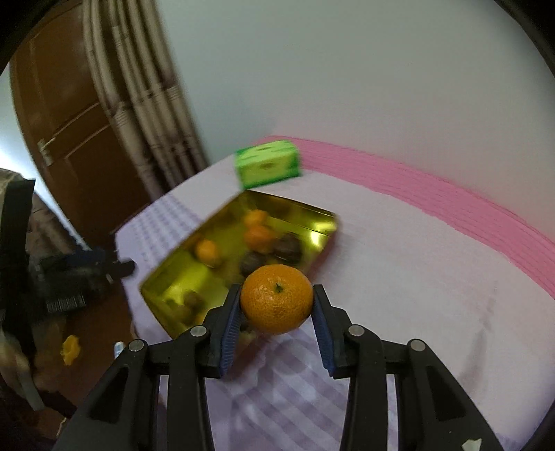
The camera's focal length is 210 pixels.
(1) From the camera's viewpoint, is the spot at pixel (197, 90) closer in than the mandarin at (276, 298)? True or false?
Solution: false
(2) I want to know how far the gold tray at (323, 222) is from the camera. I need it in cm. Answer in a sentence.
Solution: The range from the camera to the gold tray at (323, 222) is 31.3 cm.
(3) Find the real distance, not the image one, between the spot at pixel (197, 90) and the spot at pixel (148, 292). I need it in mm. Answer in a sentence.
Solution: Taking depth into account, the spot at pixel (197, 90) and the spot at pixel (148, 292) are 1082 mm apart.
